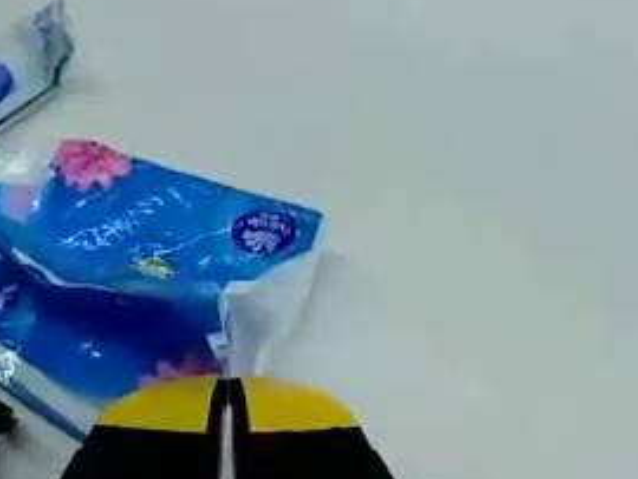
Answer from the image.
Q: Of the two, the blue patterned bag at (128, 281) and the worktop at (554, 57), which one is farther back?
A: The worktop, it's more distant.
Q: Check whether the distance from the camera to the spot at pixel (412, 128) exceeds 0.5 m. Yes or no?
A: No
